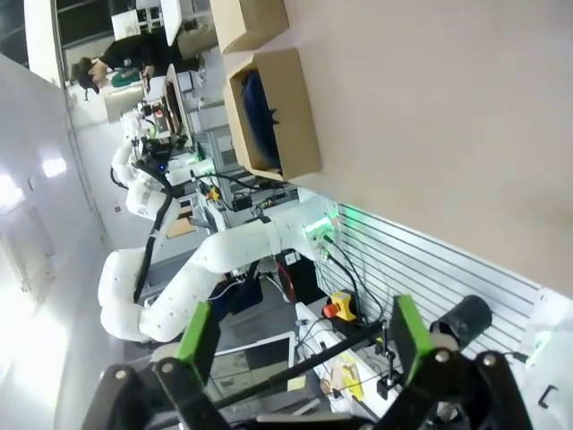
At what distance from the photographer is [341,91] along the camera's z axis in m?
0.47

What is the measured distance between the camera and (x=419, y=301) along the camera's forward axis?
0.68 meters

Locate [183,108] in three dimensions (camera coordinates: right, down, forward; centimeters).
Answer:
(-70.8, -76.8, 204.3)

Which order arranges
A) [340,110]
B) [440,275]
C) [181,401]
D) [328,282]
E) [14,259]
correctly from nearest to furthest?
1. [181,401]
2. [340,110]
3. [440,275]
4. [328,282]
5. [14,259]

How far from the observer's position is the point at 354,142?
1.615 feet

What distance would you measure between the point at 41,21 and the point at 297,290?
605.9cm

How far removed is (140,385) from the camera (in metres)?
0.09

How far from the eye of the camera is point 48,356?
2.00m

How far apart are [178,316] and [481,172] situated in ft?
2.46

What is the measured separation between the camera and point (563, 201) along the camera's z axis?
217 millimetres

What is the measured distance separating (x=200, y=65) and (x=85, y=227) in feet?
10.39

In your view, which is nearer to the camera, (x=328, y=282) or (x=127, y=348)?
(x=328, y=282)

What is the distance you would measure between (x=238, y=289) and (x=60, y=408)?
1.93m

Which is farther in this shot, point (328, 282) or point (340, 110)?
point (328, 282)

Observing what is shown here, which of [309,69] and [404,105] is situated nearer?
[404,105]

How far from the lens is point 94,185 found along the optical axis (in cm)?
546.3

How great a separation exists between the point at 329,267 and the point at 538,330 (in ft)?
2.41

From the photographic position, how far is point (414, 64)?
0.33 metres

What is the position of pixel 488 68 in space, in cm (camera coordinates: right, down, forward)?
(19.5, -14.7, 24.5)

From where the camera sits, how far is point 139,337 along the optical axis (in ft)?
2.58

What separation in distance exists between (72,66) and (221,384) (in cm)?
639.7

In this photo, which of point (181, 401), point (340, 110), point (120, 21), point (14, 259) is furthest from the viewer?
point (120, 21)

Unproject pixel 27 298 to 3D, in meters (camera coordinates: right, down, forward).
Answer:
(-2.220, 0.664, 2.059)
